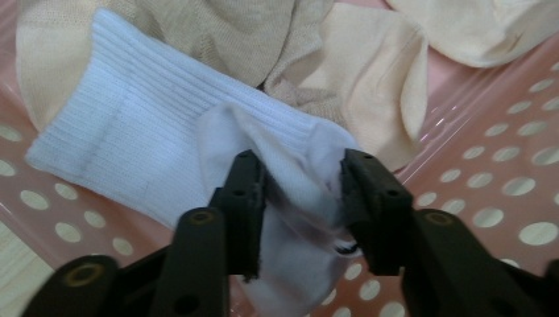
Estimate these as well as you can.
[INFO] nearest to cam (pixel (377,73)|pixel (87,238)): pixel (87,238)
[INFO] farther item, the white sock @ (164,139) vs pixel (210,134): white sock @ (164,139)
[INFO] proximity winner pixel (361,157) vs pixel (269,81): pixel (361,157)
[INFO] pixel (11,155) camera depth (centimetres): 10.2
